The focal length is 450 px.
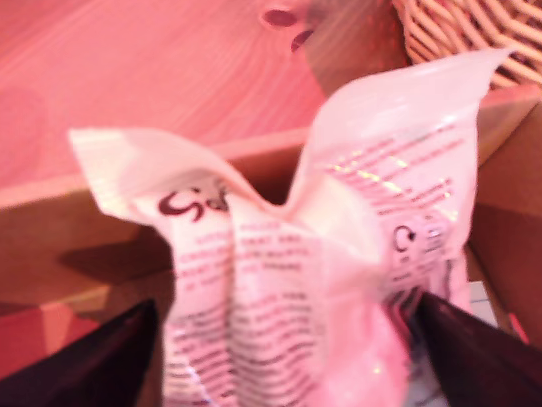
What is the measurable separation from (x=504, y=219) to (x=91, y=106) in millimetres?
166

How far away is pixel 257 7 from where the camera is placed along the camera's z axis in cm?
23.0

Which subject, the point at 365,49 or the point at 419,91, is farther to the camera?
the point at 365,49

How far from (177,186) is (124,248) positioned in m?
0.05

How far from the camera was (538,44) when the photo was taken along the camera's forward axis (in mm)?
141

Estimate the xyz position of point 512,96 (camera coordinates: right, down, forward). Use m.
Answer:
(0.067, -0.030, 0.128)

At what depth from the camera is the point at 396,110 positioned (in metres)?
0.10

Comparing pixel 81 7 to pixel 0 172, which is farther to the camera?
pixel 81 7

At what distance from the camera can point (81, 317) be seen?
0.15m

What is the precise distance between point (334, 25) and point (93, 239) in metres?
0.17

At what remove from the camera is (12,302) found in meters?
0.14

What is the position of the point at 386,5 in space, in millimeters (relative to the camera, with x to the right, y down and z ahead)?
(61, -104, 242)

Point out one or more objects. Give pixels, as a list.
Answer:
- whitish-clear bag (286, 238)

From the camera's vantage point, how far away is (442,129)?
10.3cm

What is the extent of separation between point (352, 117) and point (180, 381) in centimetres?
6.7

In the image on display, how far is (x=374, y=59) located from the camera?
222 millimetres

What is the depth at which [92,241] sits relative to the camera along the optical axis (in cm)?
12.3

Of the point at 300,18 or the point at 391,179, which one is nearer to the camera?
the point at 391,179
